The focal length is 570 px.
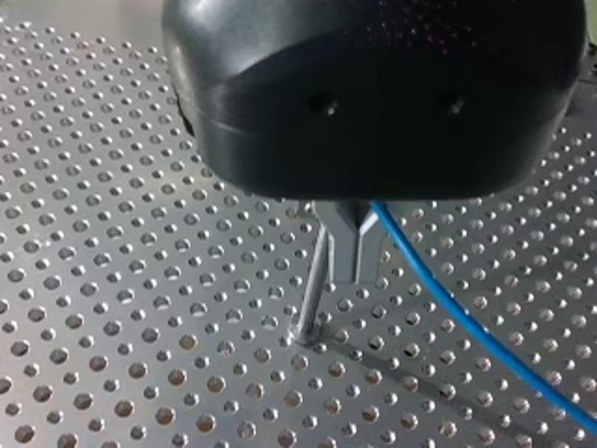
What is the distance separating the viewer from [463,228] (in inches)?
14.44

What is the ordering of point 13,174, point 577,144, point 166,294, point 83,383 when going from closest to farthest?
point 83,383, point 166,294, point 13,174, point 577,144

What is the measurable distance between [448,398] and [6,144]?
1.022 feet

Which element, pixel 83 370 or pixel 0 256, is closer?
pixel 83 370

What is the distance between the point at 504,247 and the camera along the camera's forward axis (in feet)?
1.184

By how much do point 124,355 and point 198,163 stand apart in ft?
0.456

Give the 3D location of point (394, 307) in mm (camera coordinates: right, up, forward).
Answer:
(56, -48, 326)

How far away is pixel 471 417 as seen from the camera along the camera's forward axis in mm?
291

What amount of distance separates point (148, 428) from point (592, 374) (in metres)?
0.240

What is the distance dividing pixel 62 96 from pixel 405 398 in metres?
0.303

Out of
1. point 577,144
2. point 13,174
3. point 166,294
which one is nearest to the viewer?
point 166,294

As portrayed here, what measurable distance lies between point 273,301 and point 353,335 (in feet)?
0.160

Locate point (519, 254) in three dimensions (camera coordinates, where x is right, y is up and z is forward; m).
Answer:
(0.141, -0.020, 0.358)

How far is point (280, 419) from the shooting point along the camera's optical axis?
280 millimetres

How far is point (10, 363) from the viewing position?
28.4 centimetres

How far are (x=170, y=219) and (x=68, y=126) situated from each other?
0.110 meters

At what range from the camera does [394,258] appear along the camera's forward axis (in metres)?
0.347

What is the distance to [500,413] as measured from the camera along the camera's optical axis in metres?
0.293

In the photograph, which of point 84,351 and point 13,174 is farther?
point 13,174

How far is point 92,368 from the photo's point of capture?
0.291 m

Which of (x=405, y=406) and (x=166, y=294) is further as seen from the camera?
(x=166, y=294)

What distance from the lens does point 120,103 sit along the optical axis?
1.321 ft

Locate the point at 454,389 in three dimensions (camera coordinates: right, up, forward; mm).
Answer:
(83, -88, 300)
